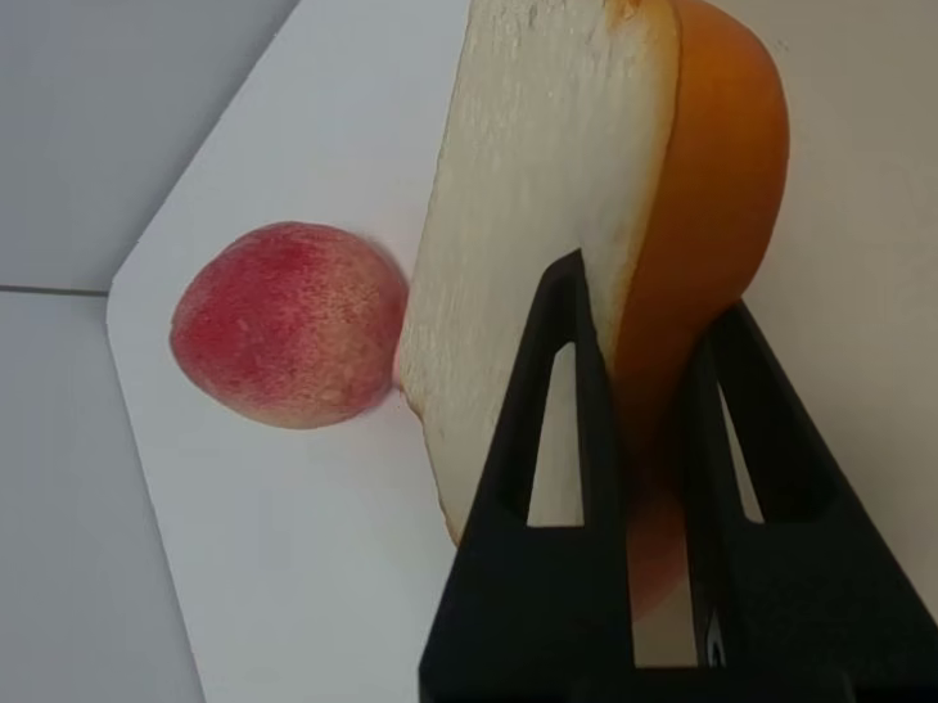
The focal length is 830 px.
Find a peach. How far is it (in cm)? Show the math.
Position in the image: (287, 320)
Opposite edges: (269, 425), (304, 223)
Apparent size = sqrt((304 - 269)^2 + (425 - 223)^2) = 205 px
Real size: about 7.1 cm
Distance = focal length * real size / apparent size = 830 * 7.1 / 205 = 28.7 cm
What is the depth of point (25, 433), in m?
0.413
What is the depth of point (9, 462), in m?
0.400
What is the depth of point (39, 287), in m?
0.464
